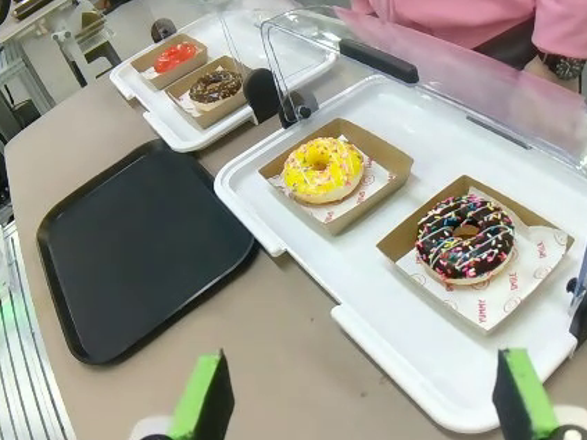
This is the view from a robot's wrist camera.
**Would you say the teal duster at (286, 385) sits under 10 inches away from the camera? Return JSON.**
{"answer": null}

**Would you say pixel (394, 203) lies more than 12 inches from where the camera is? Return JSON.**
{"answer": true}

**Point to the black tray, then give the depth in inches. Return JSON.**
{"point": [142, 246], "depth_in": 24.4}

